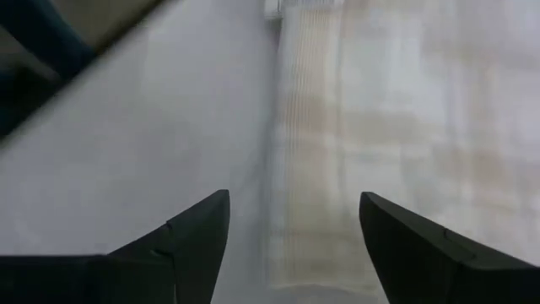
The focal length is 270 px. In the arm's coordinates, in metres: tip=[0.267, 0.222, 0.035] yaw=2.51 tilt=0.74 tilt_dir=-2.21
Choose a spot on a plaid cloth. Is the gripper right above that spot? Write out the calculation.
Plaid cloth: pixel (407, 125)
Spot straight below the gripper: (290, 210)
Gap right in the picture ≈ 0.070 m
Gap up in the picture ≈ 0.051 m
Picture right, in the arm's axes = (cos(yaw), sin(yaw)) = (cos(2.51), sin(2.51)) = (-0.807, 0.590)
Picture up, in the arm's axes = (-sin(yaw), cos(yaw)) = (-0.590, -0.807)
Move = gap right × picture right + gap up × picture up = 0.070 × (-0.807, 0.590) + 0.051 × (-0.590, -0.807) = (-0.087, 0.000) m
Target = tip + move = (0.267, 0.222) + (-0.087, 0.000) = (0.180, 0.222) m
Distance to move = √((-0.087)² + 0.000²) = 0.087 m
Lined up (within 0.02 m)? 0.087 ≥ 0.02, so no
